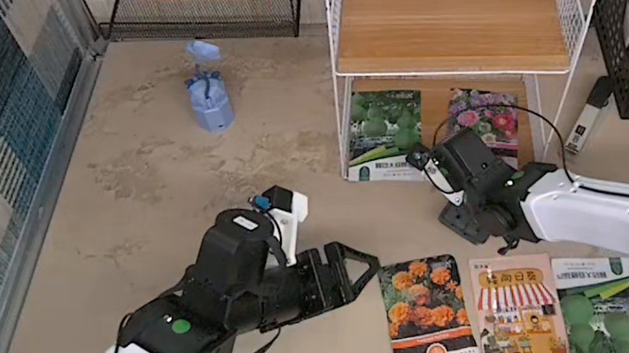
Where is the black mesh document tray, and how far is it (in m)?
(116, 16), 1.143 m
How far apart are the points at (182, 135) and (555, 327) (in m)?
0.64
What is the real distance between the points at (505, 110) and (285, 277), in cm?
52.1
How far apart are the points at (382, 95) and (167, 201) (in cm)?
37.4
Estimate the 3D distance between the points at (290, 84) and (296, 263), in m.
0.49
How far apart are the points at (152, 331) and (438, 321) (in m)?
0.42
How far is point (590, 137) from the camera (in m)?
1.05
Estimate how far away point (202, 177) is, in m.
1.04
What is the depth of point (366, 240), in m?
0.98
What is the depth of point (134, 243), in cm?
96.7
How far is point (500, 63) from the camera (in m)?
0.85
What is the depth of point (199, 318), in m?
0.60
